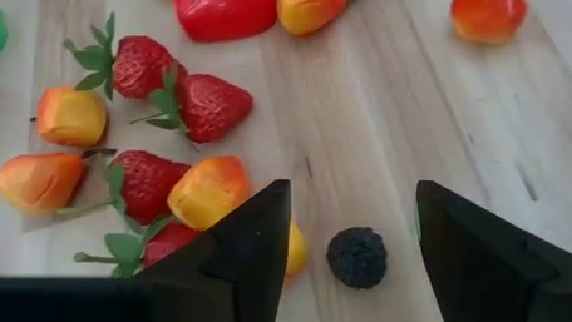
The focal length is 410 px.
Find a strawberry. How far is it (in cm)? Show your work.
Location: (127, 73)
Edges: (75, 88), (154, 41)
Apparent span = √((154 - 75)² + (88 - 41)²) = 92 px
True span ≈ 4.3 cm
Distance = focal length · true span / apparent span = 410 · 4.3 / 92 = 19.2 cm
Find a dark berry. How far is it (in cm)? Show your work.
Location: (358, 252)
Edges: (347, 230), (368, 288)
Apparent span = √((368 - 347)² + (288 - 230)²) = 62 px
True span ≈ 2.1 cm
Distance = focal length · true span / apparent span = 410 · 2.1 / 62 = 13.9 cm
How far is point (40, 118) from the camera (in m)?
0.188
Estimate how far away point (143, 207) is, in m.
0.164
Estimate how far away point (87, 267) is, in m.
0.183
